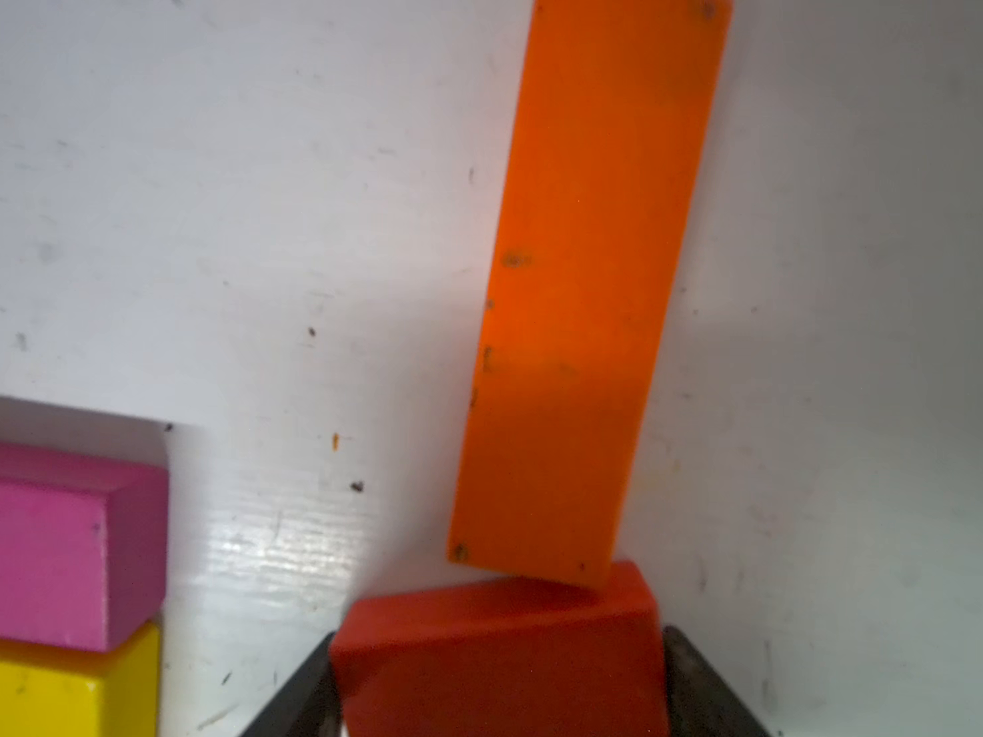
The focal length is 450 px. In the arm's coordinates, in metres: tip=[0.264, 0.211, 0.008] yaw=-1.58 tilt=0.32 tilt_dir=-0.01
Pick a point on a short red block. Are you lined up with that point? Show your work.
Short red block: pixel (499, 679)
Spot straight below the gripper: (495, 653)
Gap right in the image ≈ 0.001 m
Gap up in the image ≈ 0.008 m, after correcting for the viewing angle (in raw pixels, the point is below the landing spot)
Image right, in the arm's axes = (cos(yaw), sin(yaw)) = (cos(-1.58), sin(-1.58)) = (-0.009, -1.000)
Image up, in the arm's axes = (-sin(yaw), cos(yaw)) = (1.000, -0.009)
Move = gap right × image right + gap up × image up = 0.001 × (-0.009, -1.000) + 0.008 × (1.000, -0.009) = (0.008, -0.001) m
New position = tip + move = (0.264, 0.211) + (0.008, -0.001) = (0.272, 0.210) m
Distance to move = √(0.008² + (-0.001)²) = 0.008 m
Lined up (within 0.02 m)? 0.008 < 0.02, so yes
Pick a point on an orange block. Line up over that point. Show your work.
Orange block: pixel (589, 297)
Spot straight below the gripper: (495, 653)
Gap right in the image ≈ 0.014 m
Gap up in the image ≈ 0.068 m
Image right, in the arm's axes = (cos(yaw), sin(yaw)) = (cos(-1.58), sin(-1.58)) = (-0.009, -1.000)
Image up, in the arm's axes = (-sin(yaw), cos(yaw)) = (1.000, -0.009)
Move = gap right × image right + gap up × image up = 0.014 × (-0.009, -1.000) + 0.068 × (1.000, -0.009) = (0.068, -0.015) m
New position = tip + move = (0.264, 0.211) + (0.068, -0.015) = (0.332, 0.196) m
Distance to move = √(0.068² + (-0.015)²) = 0.070 m
Lined up already (within 0.02 m)? 0.070 ≥ 0.02, so no
